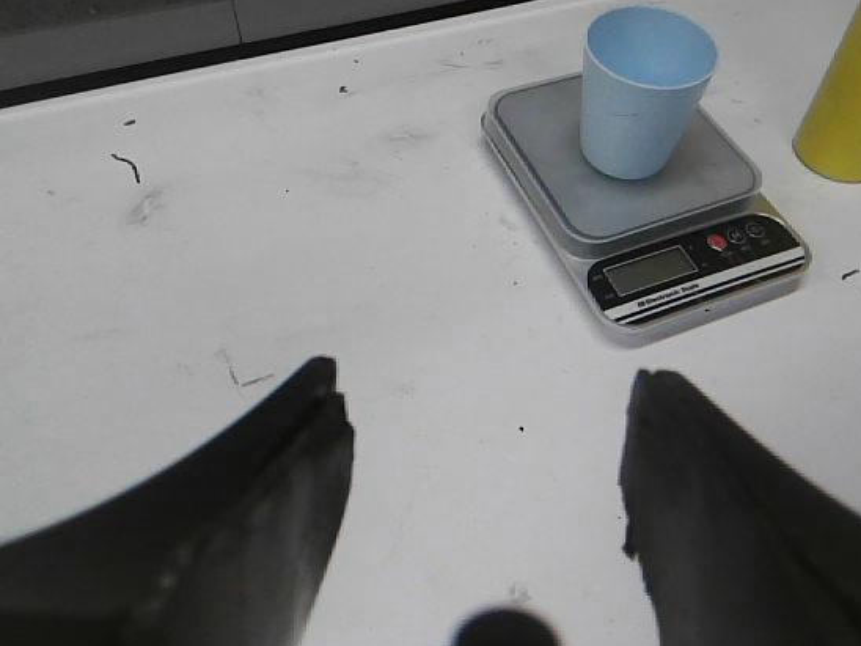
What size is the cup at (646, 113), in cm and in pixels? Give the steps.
True size ≈ 9.9 cm
Edges: (643, 176), (652, 8)
Size in pixels = √((652 - 643)² + (176 - 8)²) = 168 px
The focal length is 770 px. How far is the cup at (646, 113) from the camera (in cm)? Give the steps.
Distance = focal length × true size / size in pixels = 770 × 9.9 / 168 = 45.4 cm
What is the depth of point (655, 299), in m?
0.441
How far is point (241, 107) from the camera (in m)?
0.556
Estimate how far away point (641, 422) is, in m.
0.114
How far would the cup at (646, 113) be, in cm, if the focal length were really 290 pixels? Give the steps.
Distance = focal length × true size / size in pixels = 290 × 9.9 / 168 = 17.1 cm
